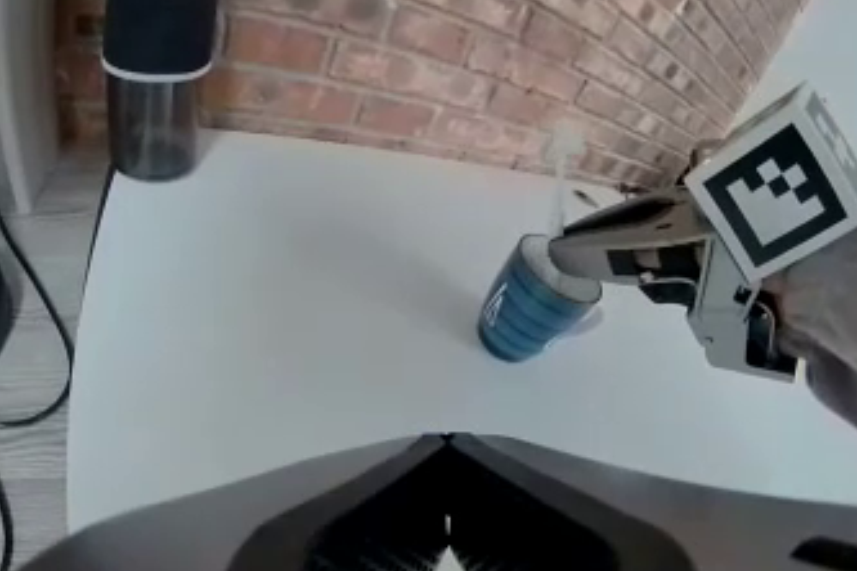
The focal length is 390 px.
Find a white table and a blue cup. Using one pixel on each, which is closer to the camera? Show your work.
White table: pixel (245, 348), depth ≈ 23.9 cm
Blue cup: pixel (526, 304), depth ≈ 28.3 cm
Depths: 23.9 < 28.3
Closer to the camera: white table
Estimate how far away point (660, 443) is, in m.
0.33
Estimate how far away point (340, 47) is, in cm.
41.5
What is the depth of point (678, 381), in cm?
41.1
